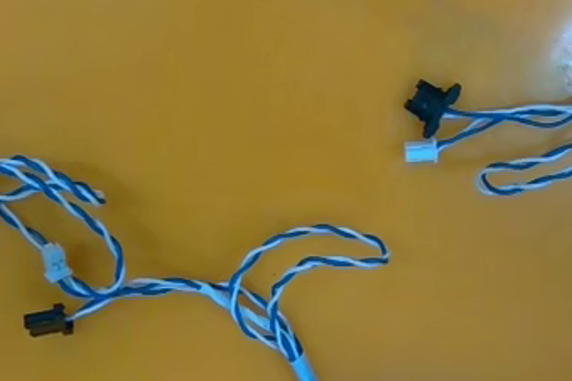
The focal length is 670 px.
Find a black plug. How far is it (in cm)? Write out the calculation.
Position in the image: (44, 317)
Edge pixels: (24, 323), (69, 318)
Span in the image = sqrt((69 - 24)^2 + (323 - 318)^2) = 45 px
Physical span ≈ 1.1 cm
Distance from the camera = focal length * physical span / span in the image = 670 * 1.1 / 45 = 16.4 cm
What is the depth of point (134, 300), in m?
0.178
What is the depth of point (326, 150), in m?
0.172
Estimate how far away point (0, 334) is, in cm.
17.8
